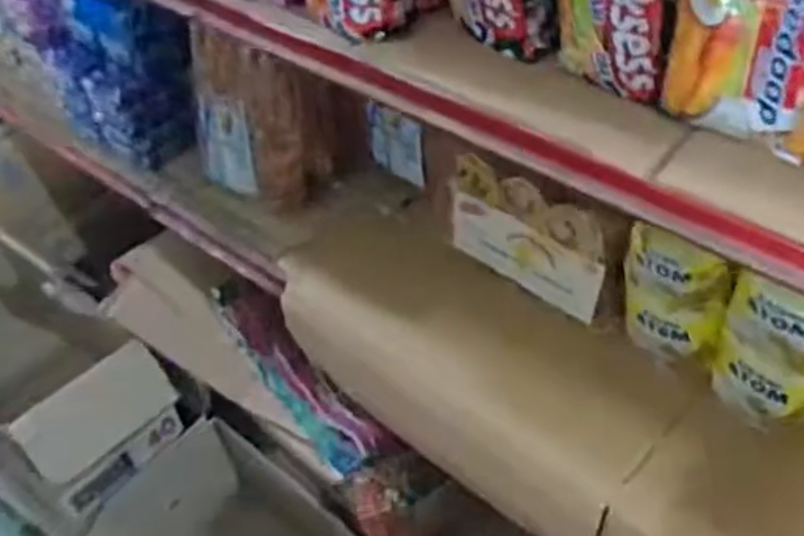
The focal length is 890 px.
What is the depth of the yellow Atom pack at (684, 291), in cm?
84.4
